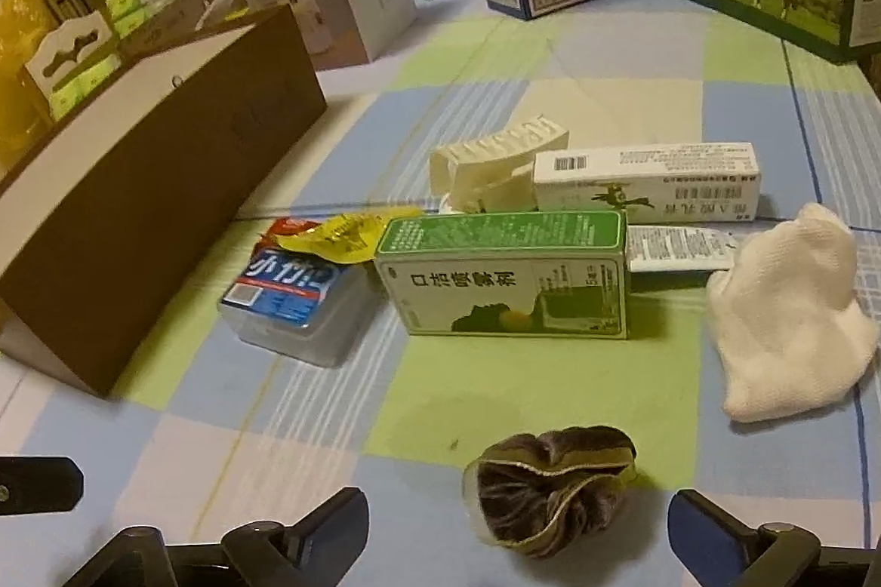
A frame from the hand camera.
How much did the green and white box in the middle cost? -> The photo can't tell me that.
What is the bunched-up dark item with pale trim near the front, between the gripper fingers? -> It looks like a hair scrunchie.
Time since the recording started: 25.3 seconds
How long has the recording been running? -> The recording has been running for 25.3 seconds.
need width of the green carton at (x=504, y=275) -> 6.0 cm
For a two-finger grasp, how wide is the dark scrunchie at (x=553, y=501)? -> 4.0 cm
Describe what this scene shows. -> A table covered with a blue, green and white checked cloth holds several small boxes, packets and a clear plastic container, along with a white cloth item and a dark gathered fabric item. A large brown box stands on the left, and more packages are visible in the background. Black gripper parts show along the bottom edge.
